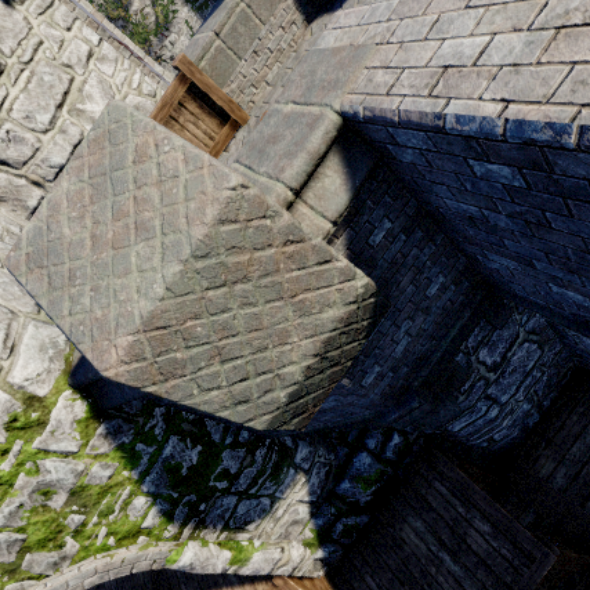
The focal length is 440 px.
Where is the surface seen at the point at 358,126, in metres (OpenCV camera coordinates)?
(0.46, -1.16, 3.15)

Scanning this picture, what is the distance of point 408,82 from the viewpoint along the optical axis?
106 inches

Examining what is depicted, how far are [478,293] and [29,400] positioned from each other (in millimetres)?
4477

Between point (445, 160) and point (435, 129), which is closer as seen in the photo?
point (435, 129)

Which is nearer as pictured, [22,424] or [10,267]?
[10,267]

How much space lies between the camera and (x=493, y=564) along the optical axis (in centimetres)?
529

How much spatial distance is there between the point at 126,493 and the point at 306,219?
3.82 m

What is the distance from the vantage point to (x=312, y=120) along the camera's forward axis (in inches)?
129

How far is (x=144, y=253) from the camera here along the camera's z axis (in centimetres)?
265

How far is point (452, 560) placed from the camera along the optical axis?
5.68 metres

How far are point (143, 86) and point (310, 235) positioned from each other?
27.3 ft

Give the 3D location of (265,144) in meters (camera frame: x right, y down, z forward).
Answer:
(-0.20, -1.18, 3.66)

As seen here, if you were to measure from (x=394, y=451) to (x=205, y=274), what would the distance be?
5.25 metres

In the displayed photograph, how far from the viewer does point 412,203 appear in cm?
375

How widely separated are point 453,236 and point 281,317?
6.38 ft

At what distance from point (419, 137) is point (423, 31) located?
0.74 m

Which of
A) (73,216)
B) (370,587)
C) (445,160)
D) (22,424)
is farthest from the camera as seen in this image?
(370,587)

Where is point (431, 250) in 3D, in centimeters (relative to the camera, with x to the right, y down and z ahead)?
(130, -40, 405)

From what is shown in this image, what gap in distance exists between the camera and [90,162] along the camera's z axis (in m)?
3.09

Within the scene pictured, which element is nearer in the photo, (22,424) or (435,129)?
(435,129)

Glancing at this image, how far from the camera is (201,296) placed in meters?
2.62

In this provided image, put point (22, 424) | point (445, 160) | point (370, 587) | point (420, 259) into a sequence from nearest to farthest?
point (445, 160)
point (420, 259)
point (22, 424)
point (370, 587)

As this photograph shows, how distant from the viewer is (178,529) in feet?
18.4
